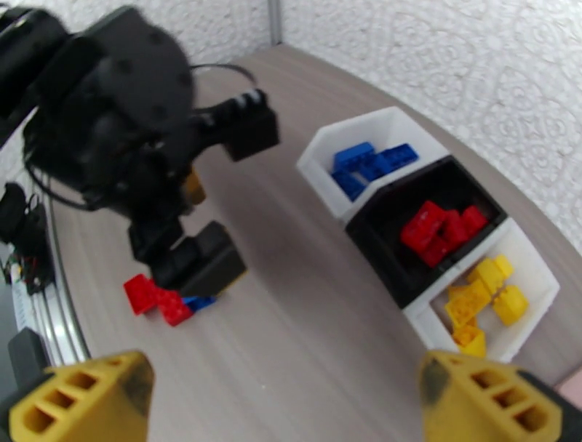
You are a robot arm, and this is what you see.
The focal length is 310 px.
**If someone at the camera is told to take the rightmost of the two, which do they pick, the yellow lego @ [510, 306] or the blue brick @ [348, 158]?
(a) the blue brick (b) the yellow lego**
b

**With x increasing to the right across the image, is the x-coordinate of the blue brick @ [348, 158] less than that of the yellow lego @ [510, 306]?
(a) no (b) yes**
b

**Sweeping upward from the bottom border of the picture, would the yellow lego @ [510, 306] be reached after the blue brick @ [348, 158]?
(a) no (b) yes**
a

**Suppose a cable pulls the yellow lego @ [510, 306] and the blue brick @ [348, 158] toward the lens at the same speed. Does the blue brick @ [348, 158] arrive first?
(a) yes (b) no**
b

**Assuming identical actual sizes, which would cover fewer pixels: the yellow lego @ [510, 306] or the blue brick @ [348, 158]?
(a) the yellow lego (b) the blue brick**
b

